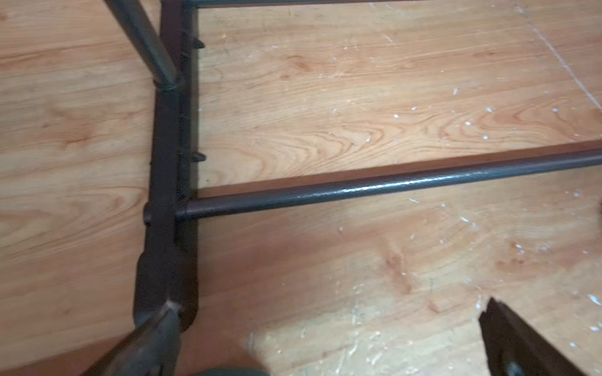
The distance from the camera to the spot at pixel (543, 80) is 257 mm.
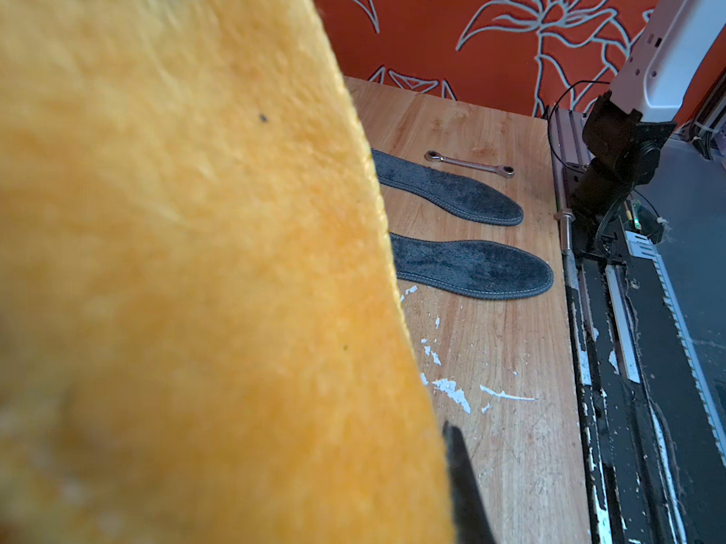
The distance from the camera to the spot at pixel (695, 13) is 257 mm.
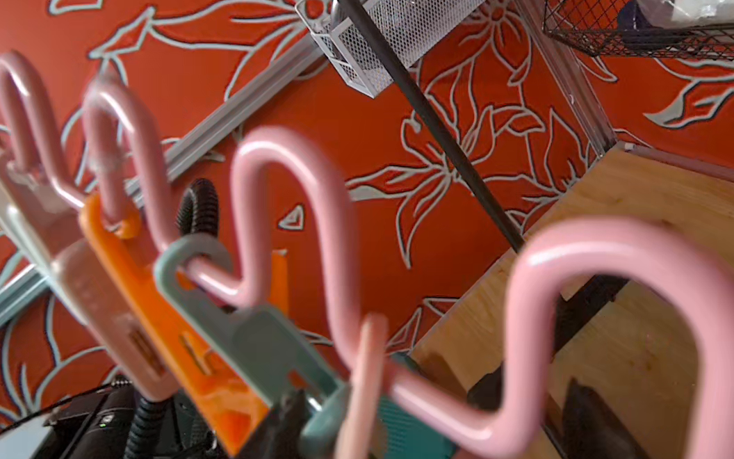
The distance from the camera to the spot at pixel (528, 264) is 62 mm.
